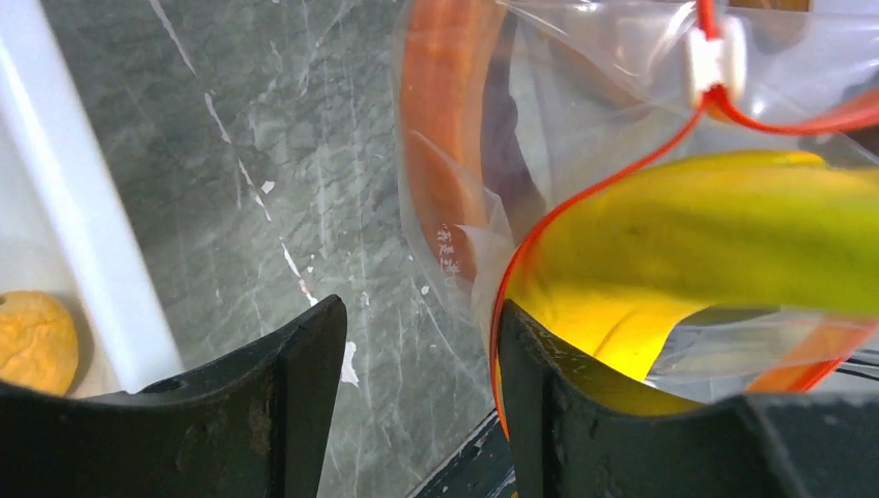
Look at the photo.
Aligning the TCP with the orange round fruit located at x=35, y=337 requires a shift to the left.
